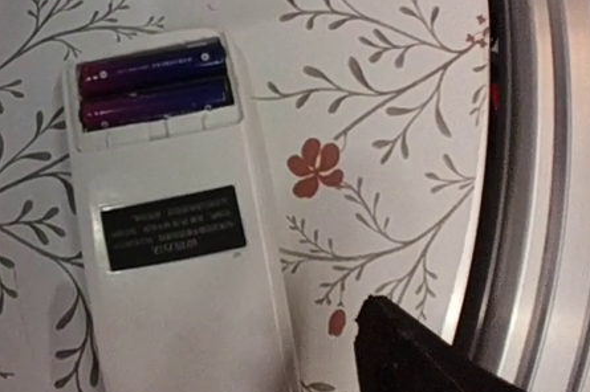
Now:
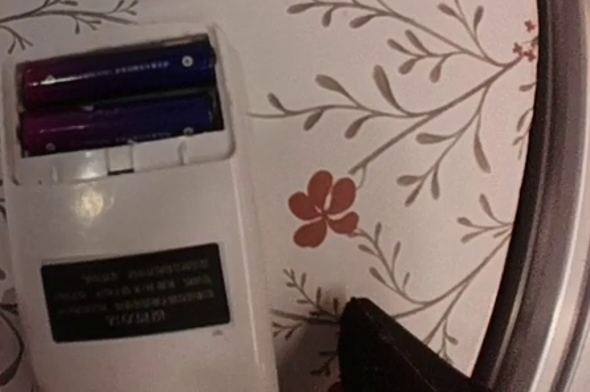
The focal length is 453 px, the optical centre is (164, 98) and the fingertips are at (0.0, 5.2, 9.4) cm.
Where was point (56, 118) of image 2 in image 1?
[108, 103]
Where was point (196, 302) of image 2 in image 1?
[220, 231]
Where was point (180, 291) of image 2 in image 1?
[207, 222]
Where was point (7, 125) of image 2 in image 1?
[71, 108]
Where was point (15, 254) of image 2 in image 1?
[79, 207]
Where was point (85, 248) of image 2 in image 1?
[134, 195]
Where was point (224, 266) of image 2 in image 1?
[240, 202]
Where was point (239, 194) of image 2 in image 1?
[248, 148]
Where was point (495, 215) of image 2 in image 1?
[458, 171]
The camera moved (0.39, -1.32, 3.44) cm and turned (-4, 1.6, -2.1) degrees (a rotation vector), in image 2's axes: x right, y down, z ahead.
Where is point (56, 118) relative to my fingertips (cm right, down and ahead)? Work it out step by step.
Match in image 1: (108, 103)
Lens distortion: small
Without the rotation = (108, 103) rotated by (4, -1.6, 2.1) degrees = (95, 69)
Shift in y = 69 - 118 = -49 px
Pixels from centre = 69 - 98 = -29 px
Depth = (focal length * move down - pixels from centre * move ahead) / shift = (453 * (-1.32) - (-29) * 3.44) / (-49) = (-597.96 - (-99.76)) / (-49) = -498.2 / (-49) = 10.2 cm
Right of the camera = (x - centre x) * depth / focal length = (56 - 164) * 10.2 / 453 = -2.4 cm
Down from the camera = (y - centre y) * depth / focal length = (118 - 98) * 10.2 / 453 = 0.5 cm
Offset = (right, down, depth) - fingertips = (-2.4, 0.5, 10.2) - (0.0, 5.2, 9.4) = (-2.4, -4.7, 0.8) cm
Between the fingers? no
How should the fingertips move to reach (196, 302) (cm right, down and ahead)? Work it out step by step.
Match in image 1: (220, 231)
Lens distortion: too large to triangulate
Depth ~ 8.3 cm
Right of the camera ~ 0.6 cm
Down from the camera ~ 4.0 cm
Offset = (right, down, depth) - fingertips = (0.6, 4.0, 8.3) - (0.0, 5.2, 9.4) = (0.6, -1.2, -1.1) cm
Between the fingers? maybe
